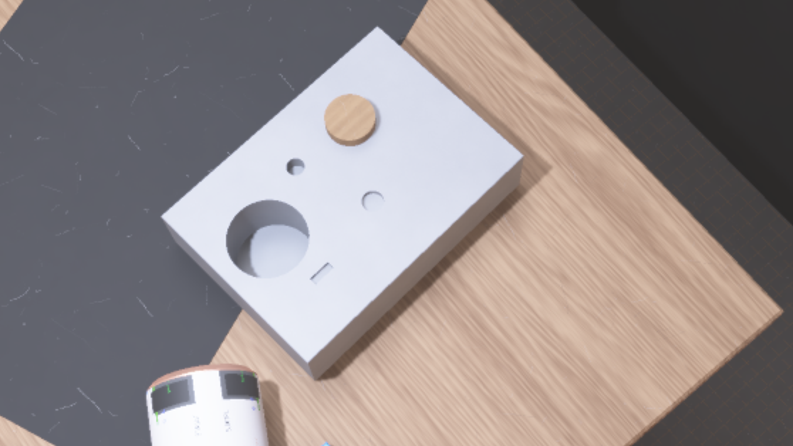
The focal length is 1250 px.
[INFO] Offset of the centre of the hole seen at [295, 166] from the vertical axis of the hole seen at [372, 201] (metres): 0.05
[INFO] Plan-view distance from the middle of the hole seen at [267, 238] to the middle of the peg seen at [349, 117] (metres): 0.09
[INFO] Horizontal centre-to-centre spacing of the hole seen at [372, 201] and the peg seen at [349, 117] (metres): 0.05
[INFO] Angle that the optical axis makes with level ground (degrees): 70
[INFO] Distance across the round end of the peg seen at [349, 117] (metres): 0.03
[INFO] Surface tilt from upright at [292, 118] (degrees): 90
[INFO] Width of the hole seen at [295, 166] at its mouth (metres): 0.01
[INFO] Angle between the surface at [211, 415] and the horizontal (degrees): 12
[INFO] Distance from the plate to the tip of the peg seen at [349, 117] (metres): 0.01
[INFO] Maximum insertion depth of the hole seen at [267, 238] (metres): 0.05
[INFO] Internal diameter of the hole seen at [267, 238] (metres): 0.05
